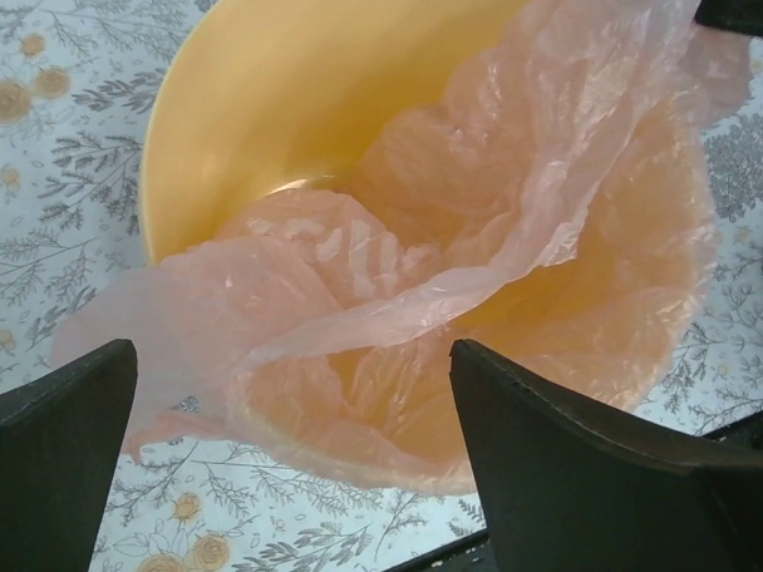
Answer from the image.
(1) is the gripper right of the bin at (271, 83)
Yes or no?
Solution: yes
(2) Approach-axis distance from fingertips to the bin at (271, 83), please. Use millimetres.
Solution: Along the gripper's pointing direction, the bin at (271, 83) lies ahead of the fingertips by 166 mm.
